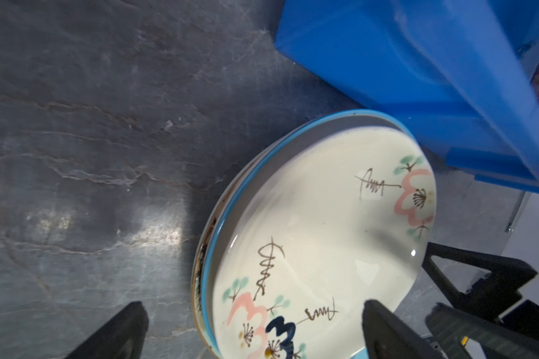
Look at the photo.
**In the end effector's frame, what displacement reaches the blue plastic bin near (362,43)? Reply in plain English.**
Expressed in the hand's own frame, the displacement to the blue plastic bin is 51 mm to the right, 98 mm up and 50 mm forward.

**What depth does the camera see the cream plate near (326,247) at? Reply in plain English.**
The camera depth at the cream plate near (326,247) is 172 mm.

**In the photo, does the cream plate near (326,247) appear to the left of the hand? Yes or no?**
No.

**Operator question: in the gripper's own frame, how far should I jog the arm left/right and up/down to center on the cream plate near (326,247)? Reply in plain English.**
To center the cream plate near (326,247) on the tool axis, the gripper moves 62 mm to the right and 27 mm down.

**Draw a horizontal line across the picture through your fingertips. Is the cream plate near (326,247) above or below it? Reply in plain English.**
The cream plate near (326,247) appears above the fingertips in the picture.

